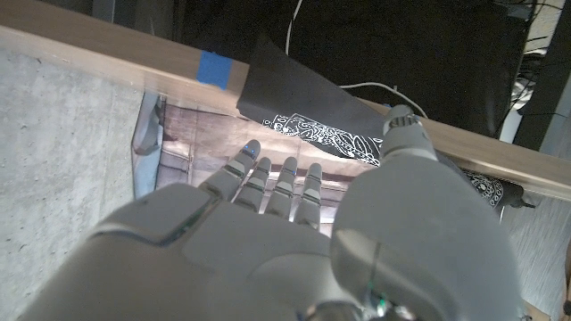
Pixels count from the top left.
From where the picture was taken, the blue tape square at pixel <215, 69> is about 15.9 cm away.
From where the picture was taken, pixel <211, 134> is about 88.5 cm away.
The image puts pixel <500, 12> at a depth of 87.0 cm.
